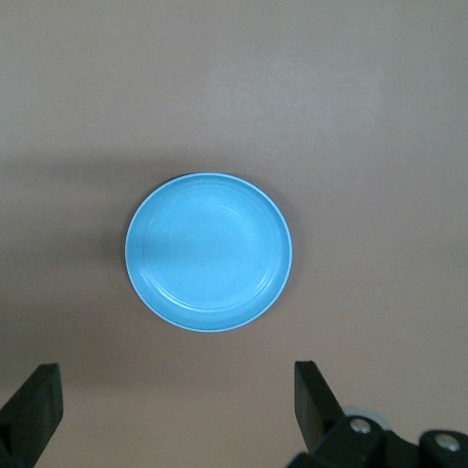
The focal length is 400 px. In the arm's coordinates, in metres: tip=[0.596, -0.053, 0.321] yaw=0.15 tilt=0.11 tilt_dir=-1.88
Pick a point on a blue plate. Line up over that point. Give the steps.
Blue plate: pixel (208, 243)
Spot straight below the gripper: (206, 216)
Error right in the image ≈ 0.002 m
Error up in the image ≈ -0.034 m
Image right, in the arm's axes = (cos(yaw), sin(yaw)) = (cos(0.15), sin(0.15)) = (0.989, 0.149)
Image up, in the arm's axes = (-sin(yaw), cos(yaw)) = (-0.149, 0.989)
Move = error right × image right + error up × image up = 0.002 × (0.989, 0.149) + (-0.034) × (-0.149, 0.989) = (0.007, -0.033) m
New position = tip + move = (0.596, -0.053) + (0.007, -0.033) = (0.603, -0.086) m
Distance to move = √(0.007² + (-0.033)²) = 0.034 m
Already lined up (within 0.02 m)? 0.034 ≥ 0.02, so no
